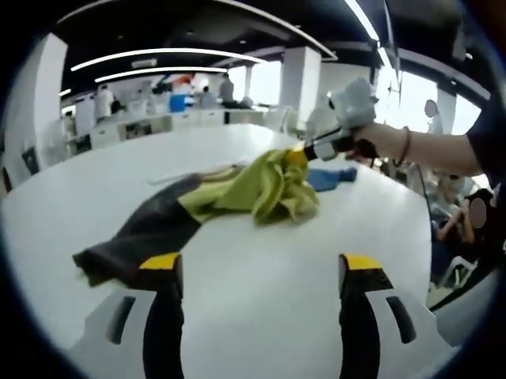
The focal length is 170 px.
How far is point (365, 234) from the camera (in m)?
0.260
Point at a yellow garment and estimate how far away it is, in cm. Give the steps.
Position in the image: (271, 189)
Opposite edges: (190, 212), (305, 178)
Span in pixels = √((305 − 190)² + (212 − 178)²) = 120 px
Real span ≈ 20.6 cm
Distance = focal length × real span ÷ span in pixels = 170 × 20.6 ÷ 120 = 29.2 cm
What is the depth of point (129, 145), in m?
0.599
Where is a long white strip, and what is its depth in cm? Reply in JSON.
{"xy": [186, 67], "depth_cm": 478.9}
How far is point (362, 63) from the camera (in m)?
3.054
